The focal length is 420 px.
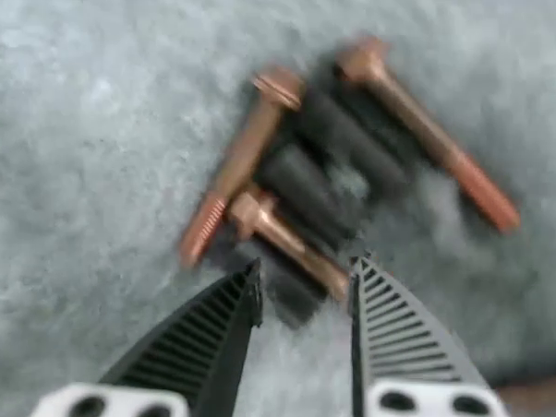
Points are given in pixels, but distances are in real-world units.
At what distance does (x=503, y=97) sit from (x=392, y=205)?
0.157 feet

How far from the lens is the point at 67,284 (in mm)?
166

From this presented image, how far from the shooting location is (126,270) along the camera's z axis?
0.528 feet

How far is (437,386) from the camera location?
75mm

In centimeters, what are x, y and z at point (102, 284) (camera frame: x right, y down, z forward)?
(-6.9, 3.0, 16.3)

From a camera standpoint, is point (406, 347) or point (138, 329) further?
point (138, 329)

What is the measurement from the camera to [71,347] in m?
0.169

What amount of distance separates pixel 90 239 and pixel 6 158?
1.81 inches

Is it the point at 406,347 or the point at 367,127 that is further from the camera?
the point at 367,127

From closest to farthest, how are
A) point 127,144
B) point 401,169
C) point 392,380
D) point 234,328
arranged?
point 392,380 → point 234,328 → point 401,169 → point 127,144

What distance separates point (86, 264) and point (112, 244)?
0.047ft

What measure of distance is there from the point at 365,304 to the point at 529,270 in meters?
0.072

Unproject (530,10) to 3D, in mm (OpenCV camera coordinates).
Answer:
(77, -60, 127)

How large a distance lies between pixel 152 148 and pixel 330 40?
73 millimetres

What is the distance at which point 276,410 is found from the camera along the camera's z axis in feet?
0.521

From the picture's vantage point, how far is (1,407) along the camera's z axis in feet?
0.588

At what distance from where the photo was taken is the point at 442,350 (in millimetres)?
86

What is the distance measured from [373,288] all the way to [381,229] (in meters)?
0.041

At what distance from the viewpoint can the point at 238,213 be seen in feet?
0.449

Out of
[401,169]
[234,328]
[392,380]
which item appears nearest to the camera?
[392,380]

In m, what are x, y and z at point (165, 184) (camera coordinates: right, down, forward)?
(-0.041, -0.009, 0.153)

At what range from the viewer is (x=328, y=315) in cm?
15.1

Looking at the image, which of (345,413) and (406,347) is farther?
(345,413)
